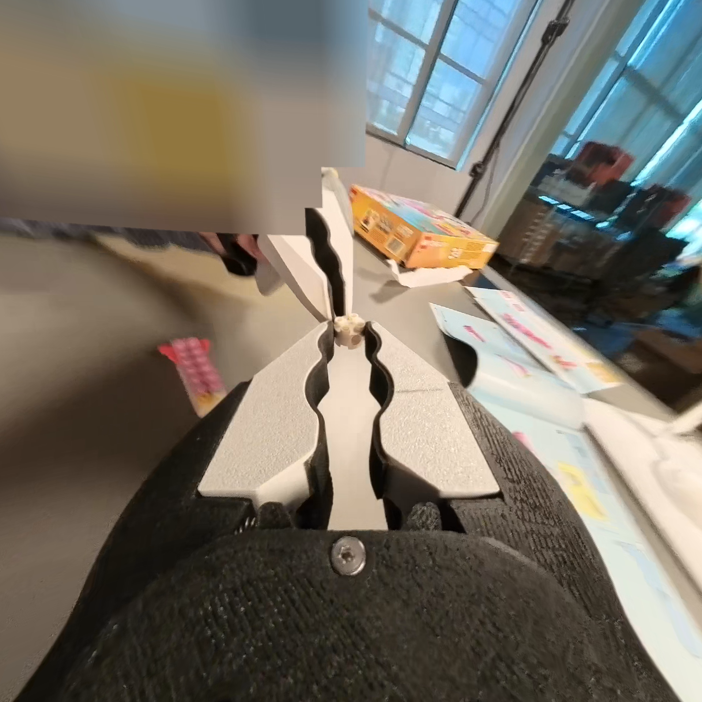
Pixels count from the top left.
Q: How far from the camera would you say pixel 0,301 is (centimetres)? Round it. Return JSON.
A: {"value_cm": 19}
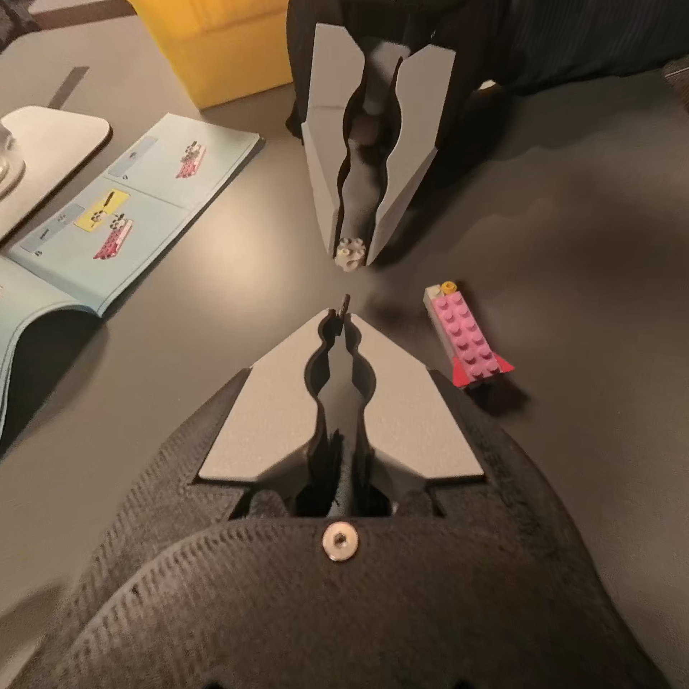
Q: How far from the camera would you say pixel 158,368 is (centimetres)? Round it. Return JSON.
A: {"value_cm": 18}
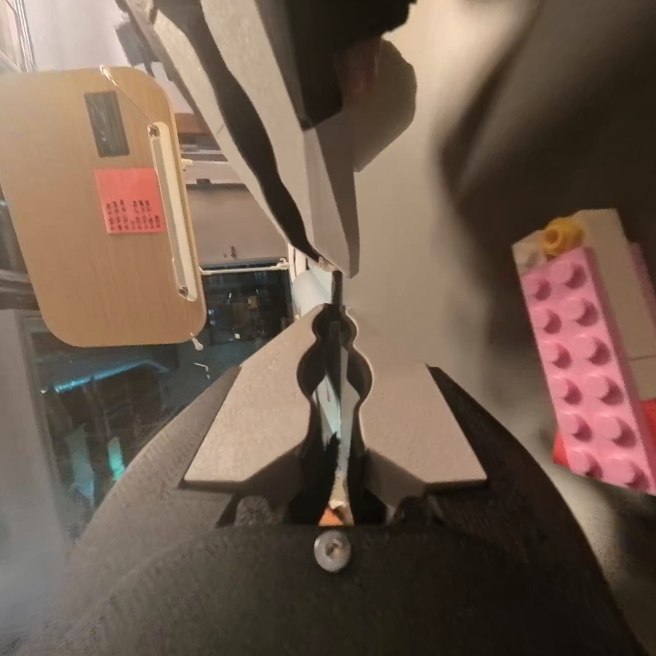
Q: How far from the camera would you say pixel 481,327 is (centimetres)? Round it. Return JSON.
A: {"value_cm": 11}
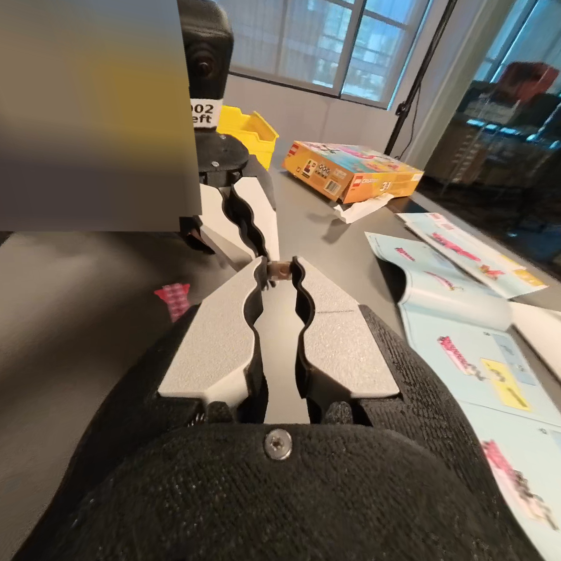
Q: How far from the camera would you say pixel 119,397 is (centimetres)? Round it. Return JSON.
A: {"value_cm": 6}
